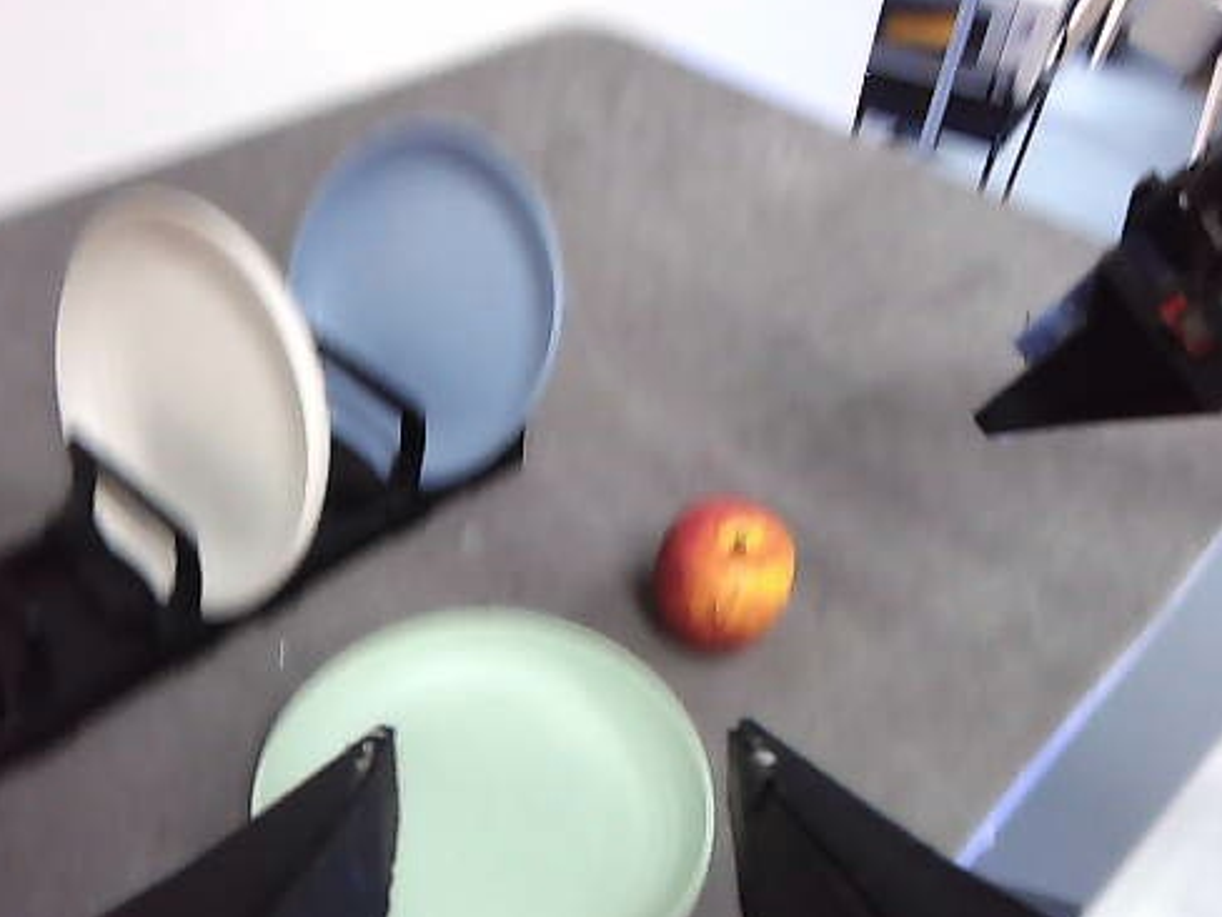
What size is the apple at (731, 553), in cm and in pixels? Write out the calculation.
Physical size ~ 8.0 cm
Endpoints: (697, 647), (751, 502)
Size in the image = sqrt((751 - 697)**2 + (647 - 502)**2) = 155 px
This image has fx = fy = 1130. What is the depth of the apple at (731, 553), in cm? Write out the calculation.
Depth = focal length * physical size / size in the image = 1130 * 8.0 / 155 = 58.3 cm
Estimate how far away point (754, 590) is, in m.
0.551
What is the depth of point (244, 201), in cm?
87.6
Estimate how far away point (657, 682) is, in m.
0.554
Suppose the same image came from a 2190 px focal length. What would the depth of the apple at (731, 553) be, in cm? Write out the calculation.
Depth = focal length * physical size / size in the image = 2190 * 8.0 / 155 = 113.0 cm
